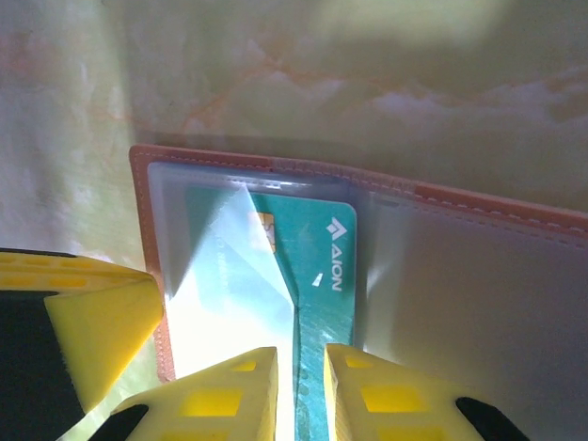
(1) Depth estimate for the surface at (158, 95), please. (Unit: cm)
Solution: 12 centimeters.
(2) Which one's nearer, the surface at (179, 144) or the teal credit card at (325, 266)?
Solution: The teal credit card at (325, 266).
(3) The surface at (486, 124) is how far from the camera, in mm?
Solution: 76 millimeters.
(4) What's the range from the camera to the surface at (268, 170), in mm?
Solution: 105 millimeters.
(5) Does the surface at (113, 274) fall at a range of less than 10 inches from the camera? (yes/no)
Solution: Yes.
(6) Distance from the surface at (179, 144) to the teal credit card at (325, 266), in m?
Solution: 0.07 meters.
